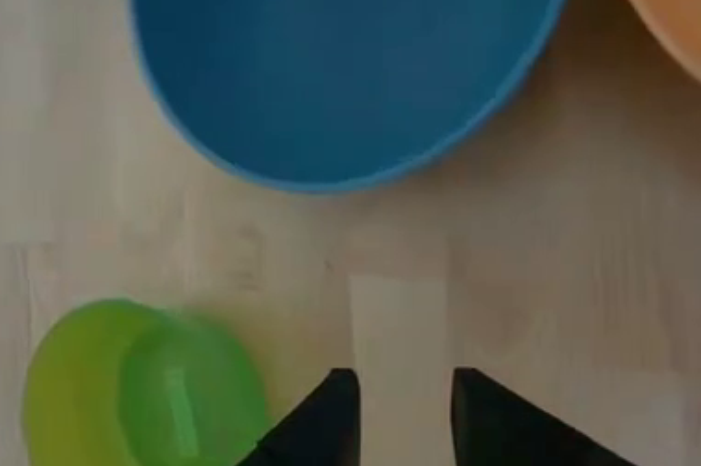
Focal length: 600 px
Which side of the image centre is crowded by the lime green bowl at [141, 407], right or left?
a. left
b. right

a.

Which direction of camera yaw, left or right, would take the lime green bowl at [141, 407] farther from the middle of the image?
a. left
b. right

b.

